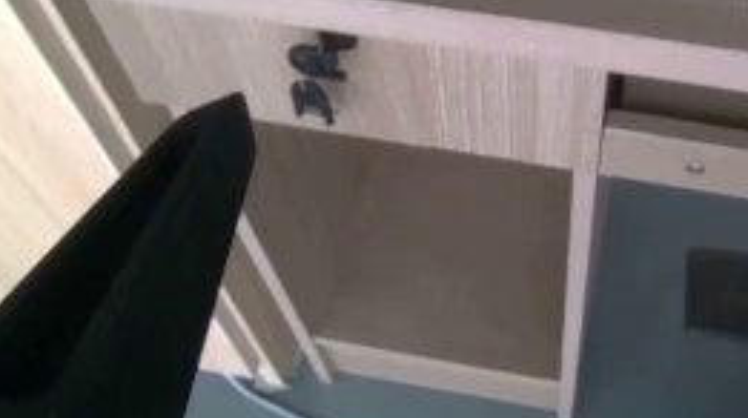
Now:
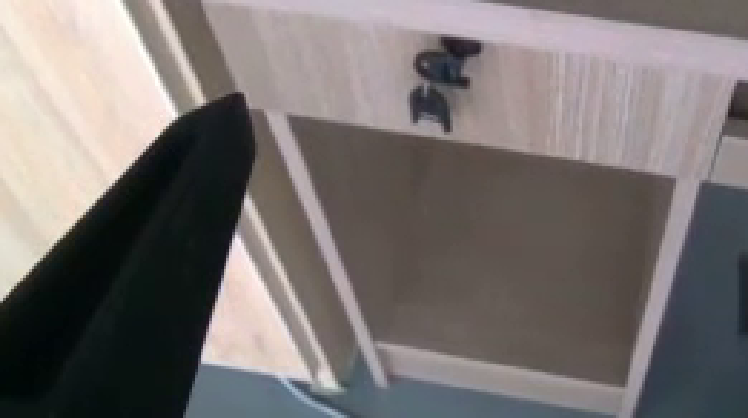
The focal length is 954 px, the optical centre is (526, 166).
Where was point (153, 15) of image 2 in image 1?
[41, 11]
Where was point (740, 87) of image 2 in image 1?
[614, 78]
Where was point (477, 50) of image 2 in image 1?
[352, 43]
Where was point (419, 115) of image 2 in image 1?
[303, 109]
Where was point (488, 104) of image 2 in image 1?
[373, 97]
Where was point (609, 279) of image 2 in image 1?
[548, 274]
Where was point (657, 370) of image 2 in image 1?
[591, 364]
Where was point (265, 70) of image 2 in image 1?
[154, 65]
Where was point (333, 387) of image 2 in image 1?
[276, 384]
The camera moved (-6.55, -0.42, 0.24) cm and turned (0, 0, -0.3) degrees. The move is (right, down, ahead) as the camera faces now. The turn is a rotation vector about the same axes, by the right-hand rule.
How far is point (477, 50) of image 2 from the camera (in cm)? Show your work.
Match in image 1: (352, 43)
Lens distortion: small
With the camera's turn undone = (352, 43) rotated by (0, 0, 0.3) degrees = (353, 42)
Shift in x = 353 - 477 = -124 px
Pixels from centre = 353 - 526 = -173 px
Depth = (focal length * move right - pixels from centre * move ahead) / shift = (954 * (-6.55) - (-173) * 0.24) / (-124) = (-6248.7 - (-41.52)) / (-124) = -6207.18 / (-124) = 50.1 cm
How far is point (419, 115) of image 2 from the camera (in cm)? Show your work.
Match in image 1: (303, 109)
Lens distortion: small
With the camera's turn undone = (303, 109) rotated by (0, 0, 0.3) degrees = (303, 108)
Shift in x = 303 - 419 = -116 px
Pixels from centre = 303 - 526 = -223 px
Depth = (focal length * move right - pixels from centre * move ahead) / shift = (954 * (-6.55) - (-223) * 0.24) / (-116) = (-6248.7 - (-53.52)) / (-116) = -6195.18 / (-116) = 53.4 cm
